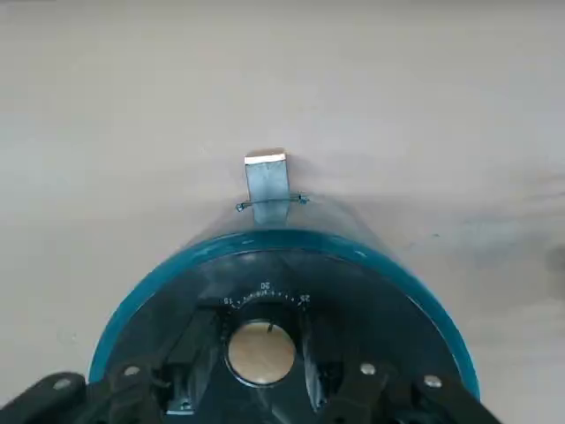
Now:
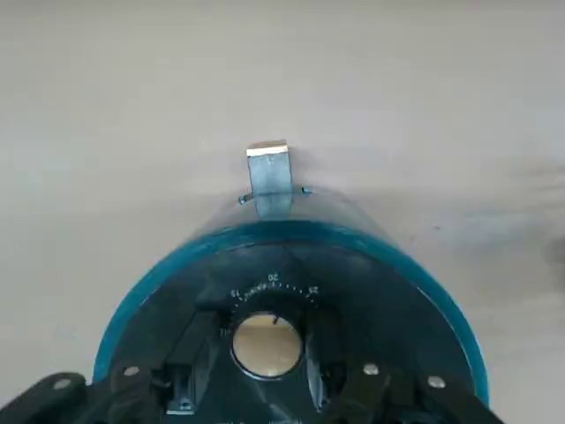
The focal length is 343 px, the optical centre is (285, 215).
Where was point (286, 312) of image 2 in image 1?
[280, 320]
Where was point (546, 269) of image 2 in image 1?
[545, 278]
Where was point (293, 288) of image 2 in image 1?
[285, 296]
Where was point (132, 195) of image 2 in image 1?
[133, 200]
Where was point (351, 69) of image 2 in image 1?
[350, 77]
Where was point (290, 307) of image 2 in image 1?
[283, 315]
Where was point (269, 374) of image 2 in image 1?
[262, 382]
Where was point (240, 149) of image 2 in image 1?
[239, 157]
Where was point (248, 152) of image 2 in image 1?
[246, 160]
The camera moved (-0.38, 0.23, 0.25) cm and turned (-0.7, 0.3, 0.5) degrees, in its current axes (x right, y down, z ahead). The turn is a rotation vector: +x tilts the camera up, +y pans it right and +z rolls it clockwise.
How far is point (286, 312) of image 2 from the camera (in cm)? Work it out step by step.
In image 1: (280, 320)
Lens distortion: small
With the camera's turn undone = (280, 320) rotated by (0.7, -0.3, -0.5) degrees = (279, 315)
Disparity in x = 279 - 286 = -7 px, too small to triangulate
Depth: about 15.2 cm
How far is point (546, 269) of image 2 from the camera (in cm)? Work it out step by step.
In image 1: (545, 278)
Lens distortion: small
With the camera's turn undone = (545, 278) rotated by (0.7, -0.3, -0.5) degrees = (542, 271)
Disparity in x = 542 - 546 = -4 px, too small to triangulate
Depth: about 42.6 cm
